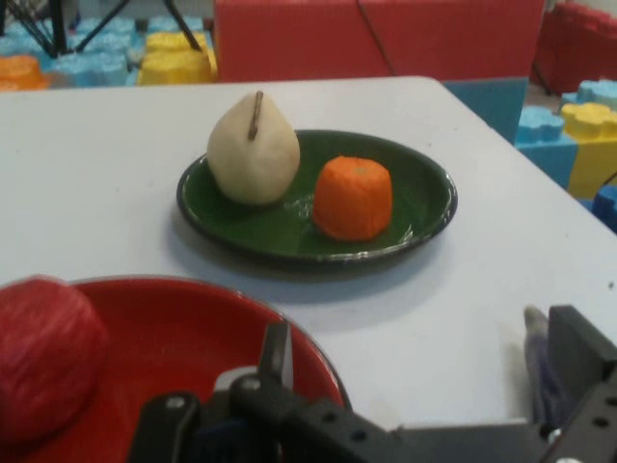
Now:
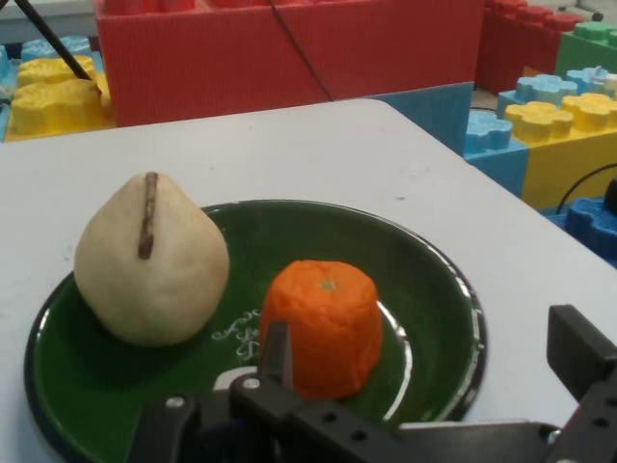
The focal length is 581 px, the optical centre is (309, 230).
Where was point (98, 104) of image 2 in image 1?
[208, 71]
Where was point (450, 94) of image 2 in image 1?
[506, 86]
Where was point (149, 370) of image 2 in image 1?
[245, 216]
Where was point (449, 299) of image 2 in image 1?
[440, 194]
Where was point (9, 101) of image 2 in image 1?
[137, 64]
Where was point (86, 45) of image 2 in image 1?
[200, 25]
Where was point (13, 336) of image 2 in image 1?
[162, 193]
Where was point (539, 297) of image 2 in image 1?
[510, 209]
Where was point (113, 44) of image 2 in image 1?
[226, 23]
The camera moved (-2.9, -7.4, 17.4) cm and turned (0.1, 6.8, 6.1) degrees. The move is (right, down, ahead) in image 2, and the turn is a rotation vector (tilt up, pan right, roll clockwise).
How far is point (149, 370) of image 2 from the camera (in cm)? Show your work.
In image 1: (245, 216)
Lens distortion: small
Corrected for the turn = (245, 216) rotated by (-0.1, -6.8, -6.1) degrees = (173, 227)
Shift in y = 227 - 370 = -143 px
Pixels from centre = 227 - 230 = -3 px
Depth = (focal length · move down - pixels from centre · move ahead) / shift = (581 · (-7.4) - (-3) · 17.4) / (-143) = (-4299.4 - (-52.2)) / (-143) = -4247.2 / (-143) = 29.7 cm
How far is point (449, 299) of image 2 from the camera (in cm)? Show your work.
In image 1: (440, 194)
Lens distortion: small
Corrected for the turn = (440, 194) rotated by (-0.1, -6.8, -6.1) degrees = (365, 186)
Shift in y = 186 - 299 = -113 px
Pixels from centre = 186 - 230 = -44 px
Depth = (focal length · move down - pixels from centre · move ahead) / shift = (581 · (-7.4) - (-44) · 17.4) / (-113) = (-4299.4 - (-765.6)) / (-113) = -3533.8 / (-113) = 31.3 cm
